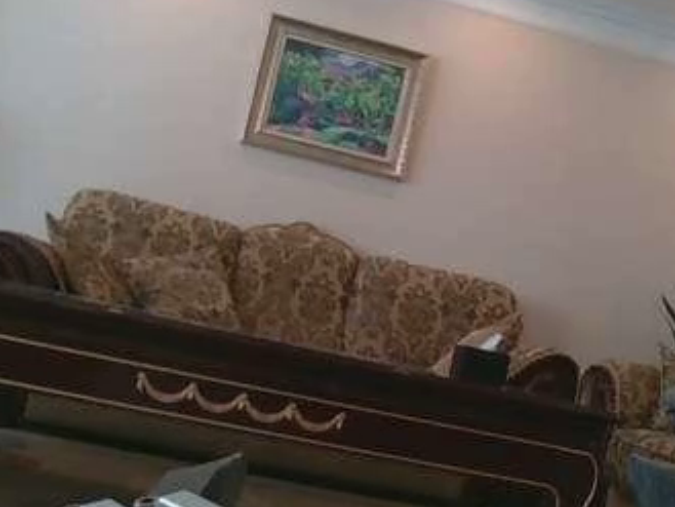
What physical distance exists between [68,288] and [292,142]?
1.428 m

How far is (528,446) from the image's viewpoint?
1799 mm

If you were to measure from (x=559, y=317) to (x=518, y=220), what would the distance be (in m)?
0.528

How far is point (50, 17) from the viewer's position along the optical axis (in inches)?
154.10

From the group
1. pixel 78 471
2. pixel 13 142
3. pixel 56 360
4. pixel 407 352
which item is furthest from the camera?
pixel 13 142

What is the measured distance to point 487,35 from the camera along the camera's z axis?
4.075m

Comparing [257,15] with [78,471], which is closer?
[78,471]

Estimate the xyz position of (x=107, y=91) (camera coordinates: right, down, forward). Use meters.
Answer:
(-1.075, -0.760, 3.904)

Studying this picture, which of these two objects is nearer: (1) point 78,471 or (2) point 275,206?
(1) point 78,471

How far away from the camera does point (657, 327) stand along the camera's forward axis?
13.133ft

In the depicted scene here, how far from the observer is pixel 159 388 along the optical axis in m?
1.754

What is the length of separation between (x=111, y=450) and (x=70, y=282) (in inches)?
24.16

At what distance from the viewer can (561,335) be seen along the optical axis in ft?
12.906

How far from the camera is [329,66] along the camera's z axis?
3985 mm

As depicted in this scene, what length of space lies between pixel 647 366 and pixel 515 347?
58.1cm

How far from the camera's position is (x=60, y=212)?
3833mm

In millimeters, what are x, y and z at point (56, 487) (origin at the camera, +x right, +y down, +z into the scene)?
(-752, 630, 2188)

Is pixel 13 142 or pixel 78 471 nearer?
pixel 78 471

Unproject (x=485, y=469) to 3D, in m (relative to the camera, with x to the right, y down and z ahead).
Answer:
(0.336, 0.491, 1.790)

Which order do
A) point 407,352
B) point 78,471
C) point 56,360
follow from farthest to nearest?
point 407,352, point 78,471, point 56,360

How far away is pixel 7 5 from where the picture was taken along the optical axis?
3904 millimetres

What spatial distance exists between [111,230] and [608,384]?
213.7 cm

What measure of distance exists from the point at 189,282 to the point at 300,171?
2.965 feet
